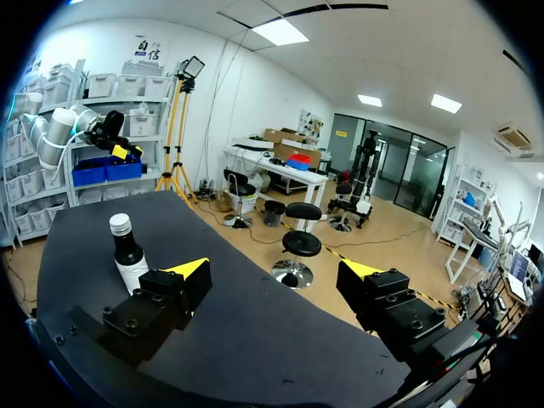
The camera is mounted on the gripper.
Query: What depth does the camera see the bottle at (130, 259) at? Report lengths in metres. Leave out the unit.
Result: 0.23
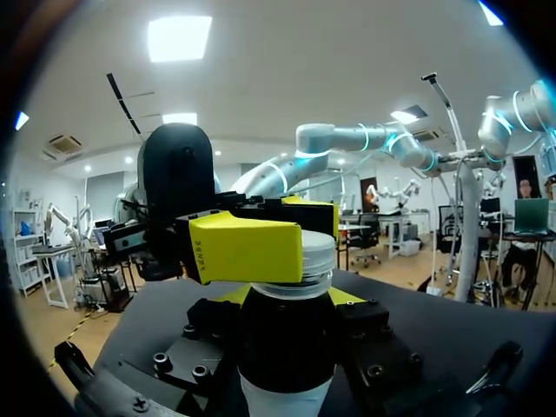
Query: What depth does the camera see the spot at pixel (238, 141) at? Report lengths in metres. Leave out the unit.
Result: 3.28
